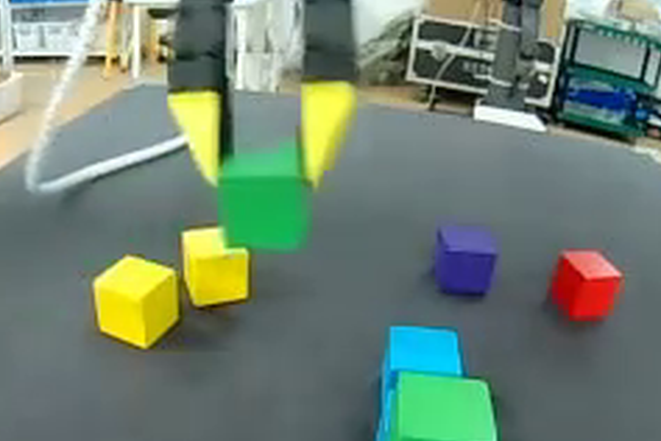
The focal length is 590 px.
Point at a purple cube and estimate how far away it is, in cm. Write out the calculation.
Pixel: (469, 255)
Opposite edges: (465, 227), (465, 297)
Size in the image = 297 - 227 = 70 px
Physical size ~ 4.1 cm
Distance = focal length * physical size / size in the image = 590 * 4.1 / 70 = 34.6 cm
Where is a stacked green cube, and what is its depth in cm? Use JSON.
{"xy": [433, 434], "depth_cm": 16.8}
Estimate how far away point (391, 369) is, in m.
0.240
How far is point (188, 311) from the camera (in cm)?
30.0
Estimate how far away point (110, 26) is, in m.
3.750
